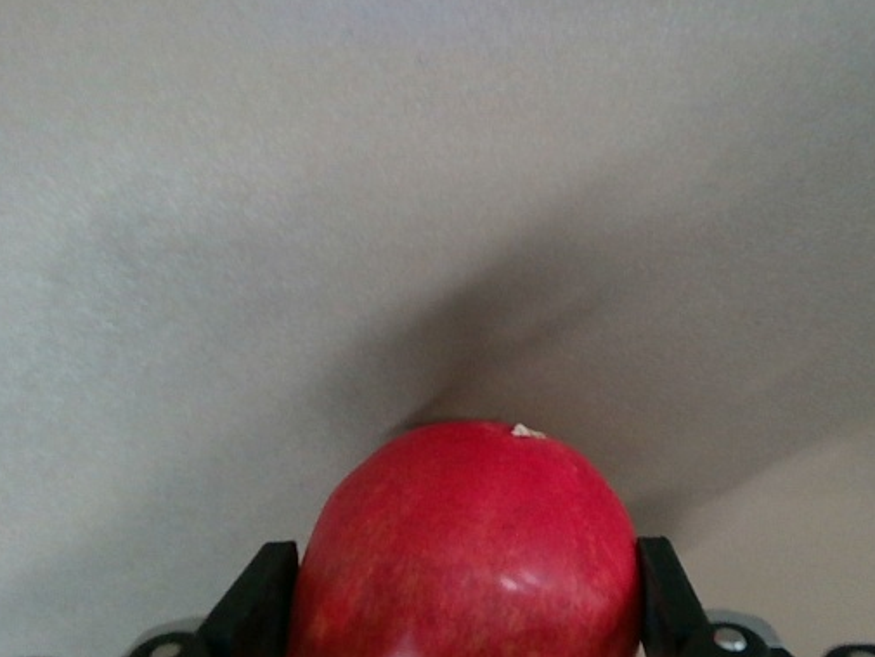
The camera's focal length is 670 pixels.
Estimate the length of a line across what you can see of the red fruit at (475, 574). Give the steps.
Real size ≈ 6.6 cm
Edges: (300, 574), (636, 574)
Apparent size = 636 − 300 = 336 px
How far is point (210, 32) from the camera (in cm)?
13.7
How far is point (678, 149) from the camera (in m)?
0.147
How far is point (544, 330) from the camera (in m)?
0.160
